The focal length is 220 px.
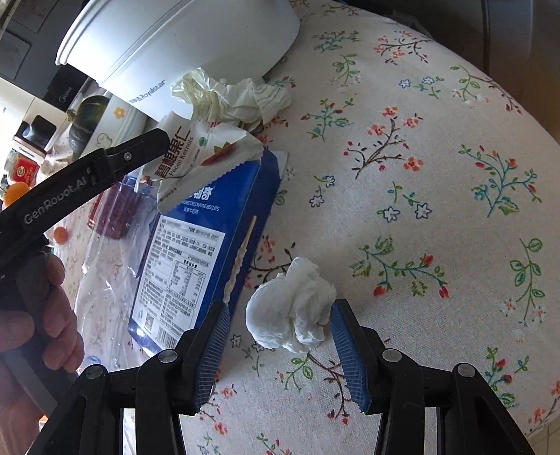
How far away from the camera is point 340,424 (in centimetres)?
11.0

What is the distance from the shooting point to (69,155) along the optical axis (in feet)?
1.43

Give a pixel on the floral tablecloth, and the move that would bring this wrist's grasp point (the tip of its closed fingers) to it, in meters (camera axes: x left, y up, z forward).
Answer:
(419, 175), offset (-0.079, 0.071, 0.000)

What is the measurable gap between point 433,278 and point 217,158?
0.14 metres

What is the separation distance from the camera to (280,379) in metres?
0.14

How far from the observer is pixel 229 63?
18.2 cm

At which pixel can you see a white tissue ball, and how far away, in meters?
(290, 308), 0.115 meters

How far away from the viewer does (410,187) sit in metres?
0.13

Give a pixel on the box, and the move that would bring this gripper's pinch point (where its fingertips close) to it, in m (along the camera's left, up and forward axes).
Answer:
(210, 245), offset (0.046, 0.030, 0.029)

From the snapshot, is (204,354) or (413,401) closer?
(413,401)

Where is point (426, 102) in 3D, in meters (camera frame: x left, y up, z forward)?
(-0.099, 0.090, 0.136)

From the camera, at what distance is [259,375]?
14.3 centimetres

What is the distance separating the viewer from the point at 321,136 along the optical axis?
0.560ft

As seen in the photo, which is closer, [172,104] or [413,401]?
[413,401]

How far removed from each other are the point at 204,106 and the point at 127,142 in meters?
0.07

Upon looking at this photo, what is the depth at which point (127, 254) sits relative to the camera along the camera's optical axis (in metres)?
0.26

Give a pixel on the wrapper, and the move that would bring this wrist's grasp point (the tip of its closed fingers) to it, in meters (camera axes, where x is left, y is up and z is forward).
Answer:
(206, 153), offset (0.053, 0.094, 0.037)

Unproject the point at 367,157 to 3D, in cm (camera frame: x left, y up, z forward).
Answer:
(-5.4, 4.9, 14.9)

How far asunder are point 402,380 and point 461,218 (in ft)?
0.31

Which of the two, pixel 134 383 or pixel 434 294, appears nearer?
pixel 134 383

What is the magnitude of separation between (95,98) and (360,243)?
1.347 ft

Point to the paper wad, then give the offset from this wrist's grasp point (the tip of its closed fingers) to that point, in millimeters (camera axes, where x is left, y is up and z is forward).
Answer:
(238,97), offset (33, 140, 42)
